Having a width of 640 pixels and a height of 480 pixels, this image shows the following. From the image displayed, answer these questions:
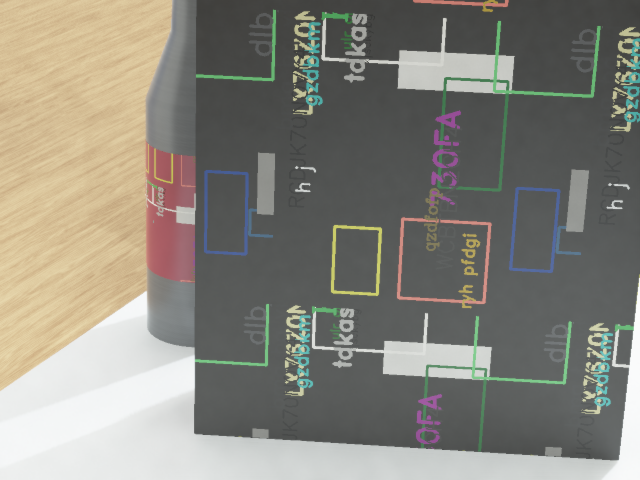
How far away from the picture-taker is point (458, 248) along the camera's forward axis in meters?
0.819

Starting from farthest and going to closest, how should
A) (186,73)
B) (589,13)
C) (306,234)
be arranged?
(186,73) → (306,234) → (589,13)

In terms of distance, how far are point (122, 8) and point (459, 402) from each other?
3.718 meters

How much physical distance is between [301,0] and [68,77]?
3.150 m

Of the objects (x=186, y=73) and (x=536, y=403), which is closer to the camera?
(x=536, y=403)

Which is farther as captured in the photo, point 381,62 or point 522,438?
point 522,438

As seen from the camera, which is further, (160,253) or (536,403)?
(160,253)

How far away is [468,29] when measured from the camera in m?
0.779

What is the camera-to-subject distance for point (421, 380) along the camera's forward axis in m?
0.847

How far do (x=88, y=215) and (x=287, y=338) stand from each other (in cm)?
227.2

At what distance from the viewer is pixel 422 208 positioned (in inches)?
32.01

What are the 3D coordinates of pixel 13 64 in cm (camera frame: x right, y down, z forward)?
(-71.4, -40.9, 394.8)

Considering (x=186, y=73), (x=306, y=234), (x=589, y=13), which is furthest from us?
(x=186, y=73)

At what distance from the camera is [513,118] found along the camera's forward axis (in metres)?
0.793

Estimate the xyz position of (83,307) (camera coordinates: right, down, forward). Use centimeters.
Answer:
(-37.8, 10.8, 270.7)

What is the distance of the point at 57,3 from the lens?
448.2 centimetres

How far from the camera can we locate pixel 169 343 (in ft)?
3.170

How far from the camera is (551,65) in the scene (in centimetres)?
78.2

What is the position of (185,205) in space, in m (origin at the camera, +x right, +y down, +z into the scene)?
(-0.074, -0.019, 0.931)

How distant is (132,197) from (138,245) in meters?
0.236

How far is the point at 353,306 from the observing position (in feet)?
2.739

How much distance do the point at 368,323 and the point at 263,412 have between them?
0.074m

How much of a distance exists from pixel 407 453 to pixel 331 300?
90mm
